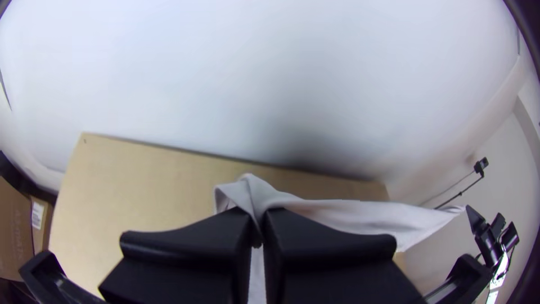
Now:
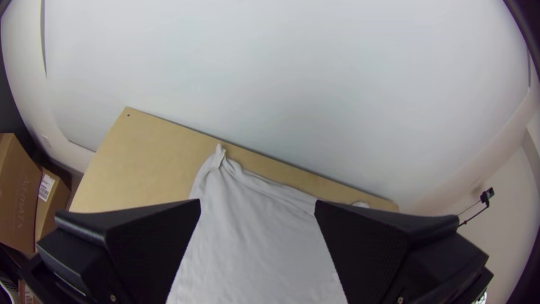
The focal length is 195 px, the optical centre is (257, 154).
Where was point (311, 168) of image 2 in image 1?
[281, 162]
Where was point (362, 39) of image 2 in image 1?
[309, 15]
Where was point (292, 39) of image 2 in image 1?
[221, 32]
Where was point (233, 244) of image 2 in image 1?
hidden
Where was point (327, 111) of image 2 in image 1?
[282, 104]
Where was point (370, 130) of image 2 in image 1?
[340, 117]
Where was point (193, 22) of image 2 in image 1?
[114, 41]
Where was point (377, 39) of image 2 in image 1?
[329, 13]
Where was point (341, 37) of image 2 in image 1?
[281, 18]
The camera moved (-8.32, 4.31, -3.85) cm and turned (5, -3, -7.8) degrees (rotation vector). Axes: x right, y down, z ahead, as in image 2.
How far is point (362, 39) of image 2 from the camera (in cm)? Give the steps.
Same point in image 1: (309, 15)
Lens distortion: too large to triangulate
Depth ≈ 29.1 cm
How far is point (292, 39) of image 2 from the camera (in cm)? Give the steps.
Same point in image 1: (221, 32)
Lens distortion: too large to triangulate
Depth ≈ 31.3 cm
